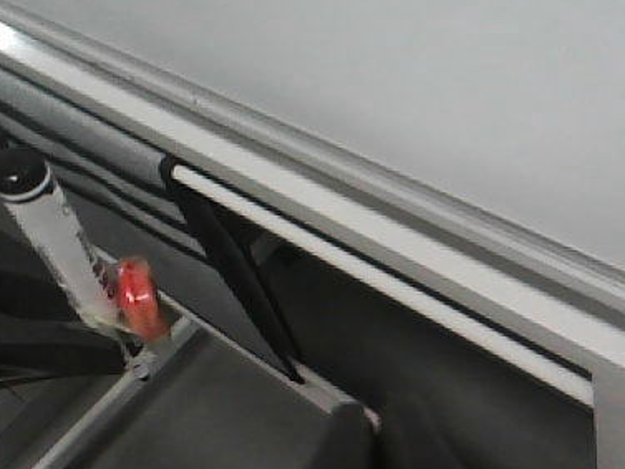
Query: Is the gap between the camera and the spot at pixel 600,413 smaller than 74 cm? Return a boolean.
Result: True
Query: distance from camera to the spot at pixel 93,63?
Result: 46.7 cm
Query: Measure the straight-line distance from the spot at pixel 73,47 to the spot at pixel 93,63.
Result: 2.8 cm
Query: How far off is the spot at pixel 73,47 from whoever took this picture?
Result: 43.9 cm
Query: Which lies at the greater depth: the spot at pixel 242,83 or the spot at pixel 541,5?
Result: The spot at pixel 242,83
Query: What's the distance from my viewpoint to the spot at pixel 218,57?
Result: 34.5 cm
